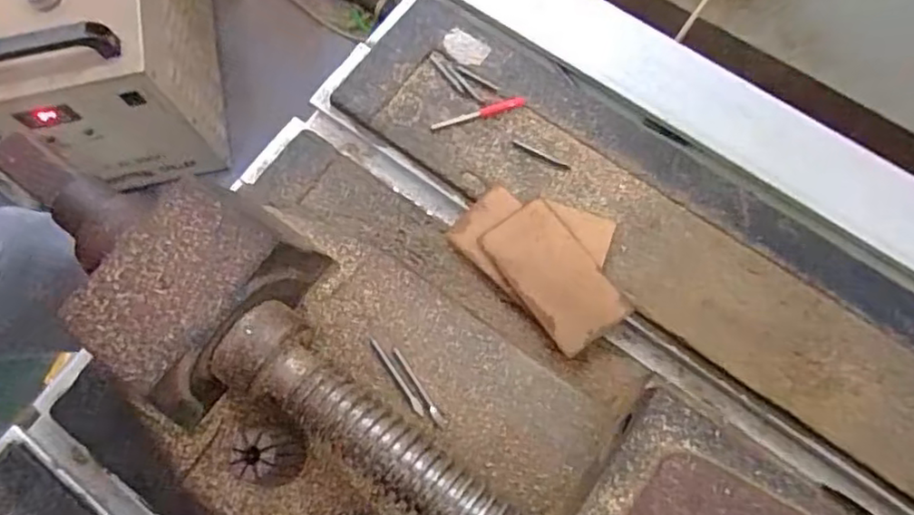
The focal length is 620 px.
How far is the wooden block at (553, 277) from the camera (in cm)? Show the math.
Edges: (510, 215), (602, 334)
Actual size across the view ≈ 6.9 cm
Size in the image = √((602 − 510)² + (334 − 215)²) = 150 px
Distance from the camera = focal length × actual size / size in the image = 620 × 6.9 / 150 = 28.5 cm
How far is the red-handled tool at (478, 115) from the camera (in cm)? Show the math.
Edges: (431, 130), (524, 99)
Actual size across the view ≈ 5.0 cm
Size in the image = √((524 − 431)² + (130 − 99)²) = 98 px
Distance from the camera = focal length × actual size / size in the image = 620 × 5.0 / 98 = 31.6 cm
